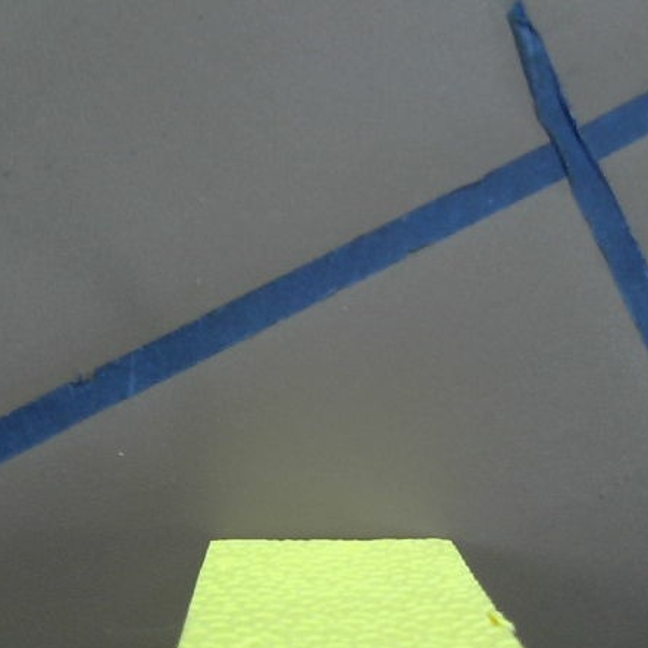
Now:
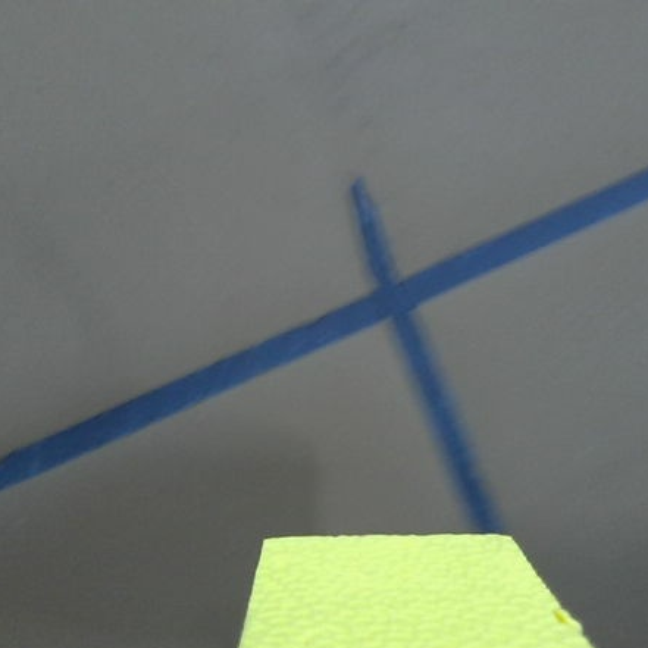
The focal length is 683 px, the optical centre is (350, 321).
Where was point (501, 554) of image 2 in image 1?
moved
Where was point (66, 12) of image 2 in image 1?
out of view
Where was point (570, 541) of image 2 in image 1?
out of view
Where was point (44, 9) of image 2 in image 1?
out of view
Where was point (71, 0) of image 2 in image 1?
out of view
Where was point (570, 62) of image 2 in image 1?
out of view
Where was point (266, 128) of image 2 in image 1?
out of view
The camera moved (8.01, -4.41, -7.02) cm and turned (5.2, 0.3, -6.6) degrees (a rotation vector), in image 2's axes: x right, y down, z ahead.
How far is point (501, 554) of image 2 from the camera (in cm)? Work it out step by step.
In image 1: it moved, so can't triangulate
Depth by eye ≈ 14.6 cm
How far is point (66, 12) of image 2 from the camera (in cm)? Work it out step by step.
In image 1: out of view, so can't triangulate
Depth by eye ≈ 24.2 cm
